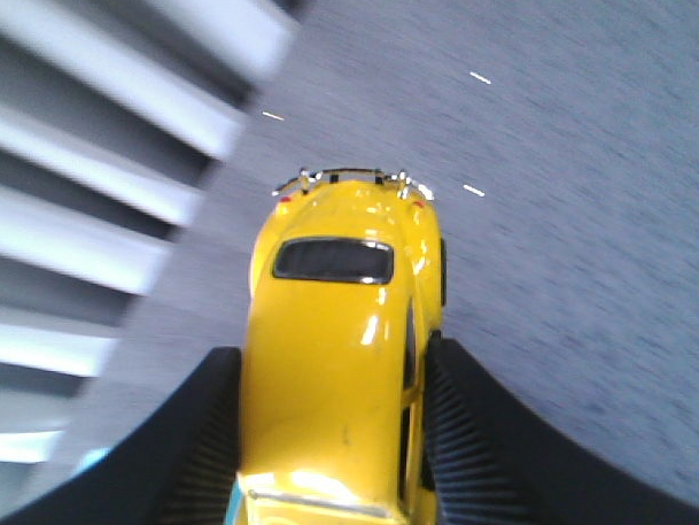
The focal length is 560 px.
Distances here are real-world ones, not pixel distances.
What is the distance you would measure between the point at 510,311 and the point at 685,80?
146mm

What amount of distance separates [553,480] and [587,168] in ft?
0.87

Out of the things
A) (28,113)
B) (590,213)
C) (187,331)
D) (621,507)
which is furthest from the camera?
(187,331)

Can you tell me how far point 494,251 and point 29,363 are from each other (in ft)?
1.37

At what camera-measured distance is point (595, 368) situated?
28.4 cm

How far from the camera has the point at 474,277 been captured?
1.101 ft

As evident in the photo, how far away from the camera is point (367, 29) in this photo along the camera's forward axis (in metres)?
0.43

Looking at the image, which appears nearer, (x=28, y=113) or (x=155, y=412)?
(x=155, y=412)

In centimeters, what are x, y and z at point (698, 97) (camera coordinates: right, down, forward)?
(17.1, -8.1, 27.5)

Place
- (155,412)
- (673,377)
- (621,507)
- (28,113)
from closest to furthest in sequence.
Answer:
(621,507), (155,412), (673,377), (28,113)

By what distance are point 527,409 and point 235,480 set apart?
0.175 feet

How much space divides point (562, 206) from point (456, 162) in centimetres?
7.5

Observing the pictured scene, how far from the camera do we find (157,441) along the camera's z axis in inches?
3.17

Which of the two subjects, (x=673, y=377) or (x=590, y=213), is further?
(x=590, y=213)

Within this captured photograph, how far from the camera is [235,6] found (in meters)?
0.46

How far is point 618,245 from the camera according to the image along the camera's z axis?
11.44 inches

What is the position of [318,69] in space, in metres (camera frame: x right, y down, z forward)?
(-0.026, -0.159, 0.458)

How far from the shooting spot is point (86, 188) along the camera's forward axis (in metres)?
0.47

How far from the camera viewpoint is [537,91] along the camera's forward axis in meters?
0.33

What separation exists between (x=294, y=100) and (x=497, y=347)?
271mm

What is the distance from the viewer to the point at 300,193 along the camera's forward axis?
0.13 m

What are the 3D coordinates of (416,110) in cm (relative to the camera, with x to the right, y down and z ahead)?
(4.6, -10.5, 38.5)

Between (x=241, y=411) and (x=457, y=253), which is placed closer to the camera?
(x=241, y=411)
